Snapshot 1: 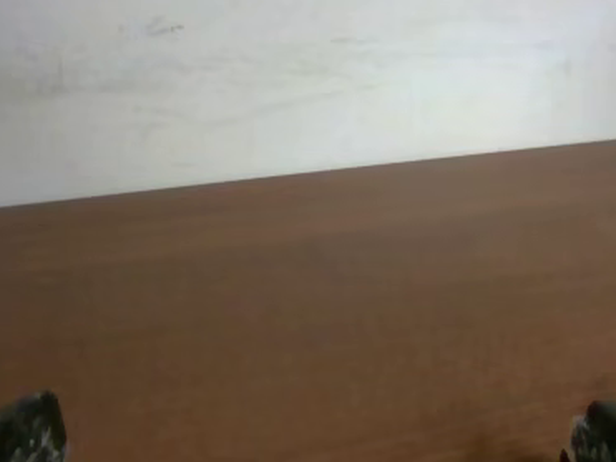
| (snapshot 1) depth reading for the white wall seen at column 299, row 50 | 57.6 centimeters |
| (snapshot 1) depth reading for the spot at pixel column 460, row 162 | 64.0 centimeters |
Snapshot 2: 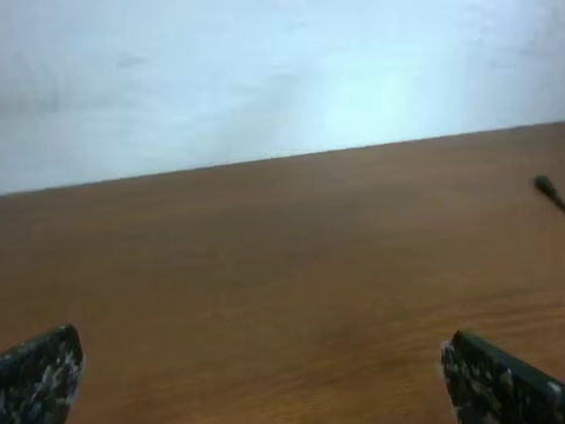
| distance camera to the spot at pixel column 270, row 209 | 50.0 centimeters |
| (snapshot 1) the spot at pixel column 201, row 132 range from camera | 60.4 centimeters |
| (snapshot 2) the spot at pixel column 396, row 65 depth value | 62.0 centimeters |
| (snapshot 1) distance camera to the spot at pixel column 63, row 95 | 56.8 centimeters |
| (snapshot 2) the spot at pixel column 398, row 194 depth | 52.0 centimeters |
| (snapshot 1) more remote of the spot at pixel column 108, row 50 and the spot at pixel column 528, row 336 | the spot at pixel column 108, row 50 |
